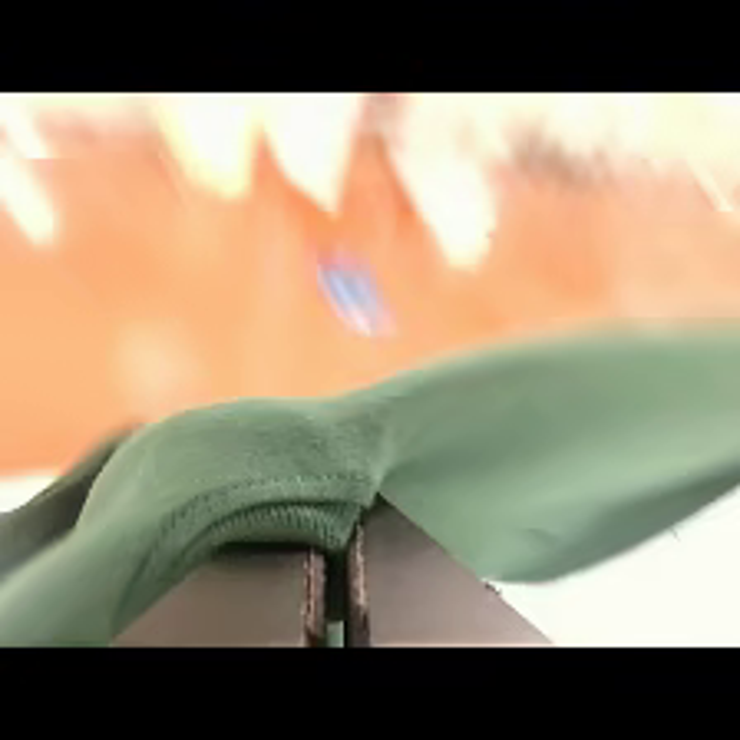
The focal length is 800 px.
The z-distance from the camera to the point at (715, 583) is 986 mm.
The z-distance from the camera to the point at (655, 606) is 931 mm.
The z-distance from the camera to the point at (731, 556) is 1034 mm.
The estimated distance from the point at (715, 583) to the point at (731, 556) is 68 mm.
